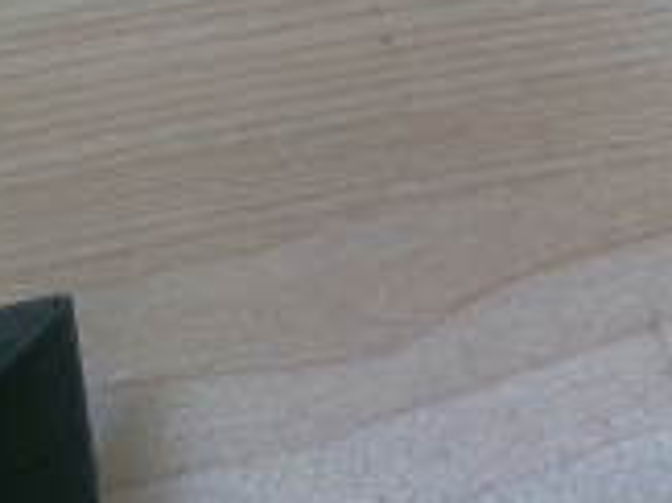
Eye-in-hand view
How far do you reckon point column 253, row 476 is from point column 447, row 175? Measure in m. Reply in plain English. Straight-line distance, point column 253, row 476 to point column 447, row 175: 0.045 m.
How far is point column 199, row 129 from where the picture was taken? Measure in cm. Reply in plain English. The camera is separated from point column 199, row 129 by 12.2 cm.
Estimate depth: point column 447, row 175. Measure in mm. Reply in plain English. Point column 447, row 175 sits 115 mm from the camera.
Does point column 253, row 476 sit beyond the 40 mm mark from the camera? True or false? True
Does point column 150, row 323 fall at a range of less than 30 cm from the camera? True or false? True
